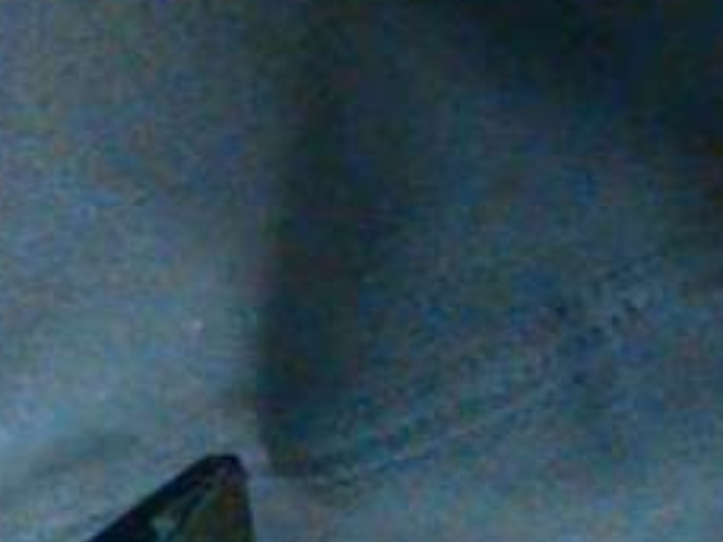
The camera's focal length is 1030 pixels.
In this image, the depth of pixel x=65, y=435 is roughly 128 millimetres.
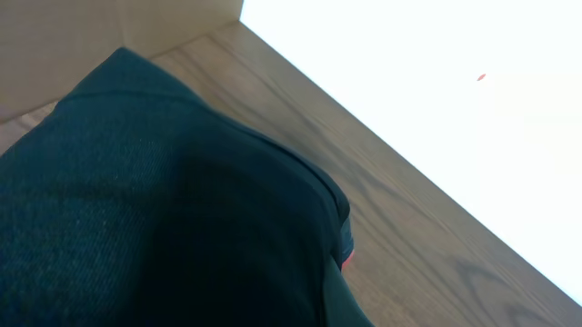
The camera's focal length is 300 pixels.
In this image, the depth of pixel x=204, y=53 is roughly 450 millimetres.
